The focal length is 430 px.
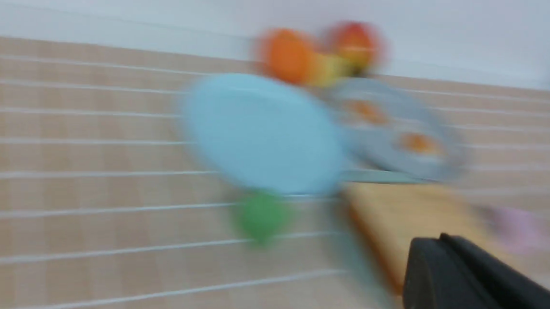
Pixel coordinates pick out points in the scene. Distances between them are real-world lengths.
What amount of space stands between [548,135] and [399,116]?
0.351 metres

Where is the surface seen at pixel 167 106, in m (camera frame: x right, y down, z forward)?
(-0.118, -0.052, 0.476)

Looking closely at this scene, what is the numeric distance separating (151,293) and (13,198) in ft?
0.426

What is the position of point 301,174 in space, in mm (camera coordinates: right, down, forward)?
(29, 22, 470)

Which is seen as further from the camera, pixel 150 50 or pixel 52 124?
pixel 150 50

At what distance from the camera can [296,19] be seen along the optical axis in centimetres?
62.0

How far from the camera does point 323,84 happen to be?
599 millimetres

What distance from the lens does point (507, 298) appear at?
8.9 centimetres

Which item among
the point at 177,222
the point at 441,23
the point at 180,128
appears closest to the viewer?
the point at 177,222

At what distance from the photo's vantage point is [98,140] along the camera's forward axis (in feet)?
1.323

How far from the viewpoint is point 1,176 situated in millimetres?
339

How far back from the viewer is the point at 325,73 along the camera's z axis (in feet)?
1.988

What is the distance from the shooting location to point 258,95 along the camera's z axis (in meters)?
0.538

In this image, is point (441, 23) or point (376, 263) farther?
point (441, 23)

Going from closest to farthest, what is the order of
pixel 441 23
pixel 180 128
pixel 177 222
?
pixel 177 222, pixel 180 128, pixel 441 23

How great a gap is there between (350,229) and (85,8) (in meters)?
0.401

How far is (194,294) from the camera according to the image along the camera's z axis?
32.5 cm

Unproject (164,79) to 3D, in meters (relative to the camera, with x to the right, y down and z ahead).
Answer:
(-0.130, -0.088, 0.510)

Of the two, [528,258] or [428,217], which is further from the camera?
[528,258]

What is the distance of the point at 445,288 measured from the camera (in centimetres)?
9.2

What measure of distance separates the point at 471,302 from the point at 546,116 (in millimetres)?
932

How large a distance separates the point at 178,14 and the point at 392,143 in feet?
1.066

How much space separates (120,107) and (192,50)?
16.7 cm
